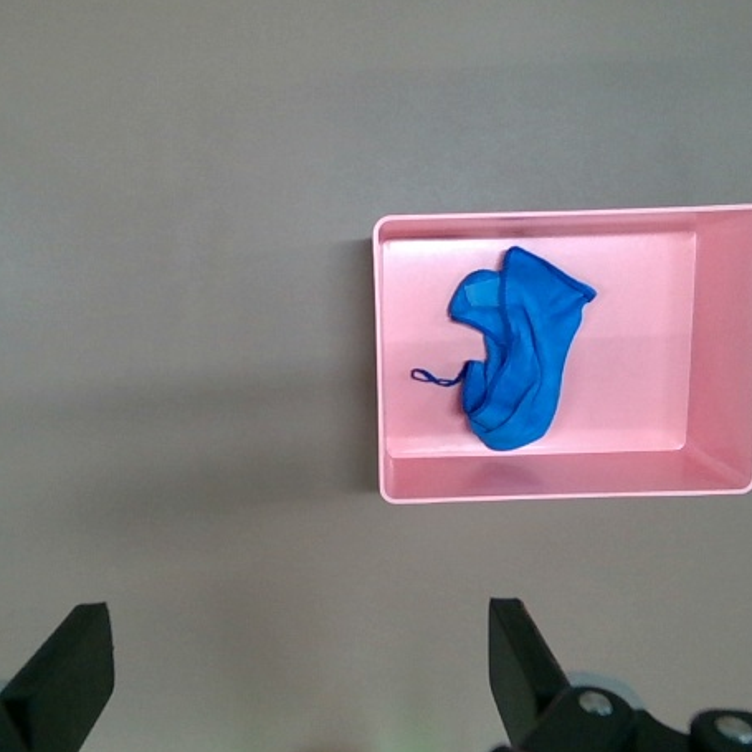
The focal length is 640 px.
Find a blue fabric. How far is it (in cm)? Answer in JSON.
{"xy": [524, 306], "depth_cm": 59.4}
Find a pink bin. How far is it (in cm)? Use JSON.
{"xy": [660, 402], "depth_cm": 63.3}
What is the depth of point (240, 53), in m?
0.589
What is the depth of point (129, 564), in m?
0.675
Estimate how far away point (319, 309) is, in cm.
62.6
